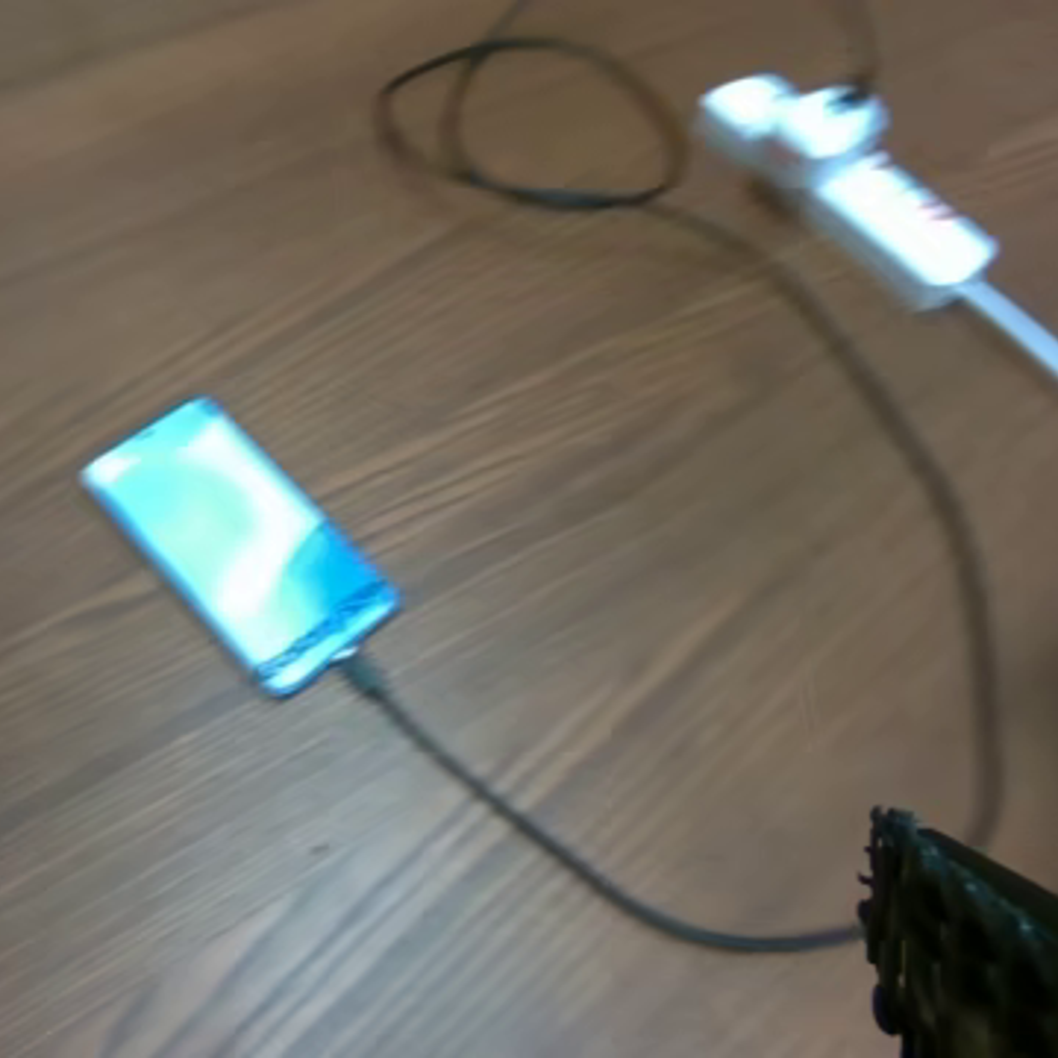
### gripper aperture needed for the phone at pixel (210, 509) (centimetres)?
Approximately 7.5cm

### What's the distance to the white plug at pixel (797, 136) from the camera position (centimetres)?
Approximately 58.4cm

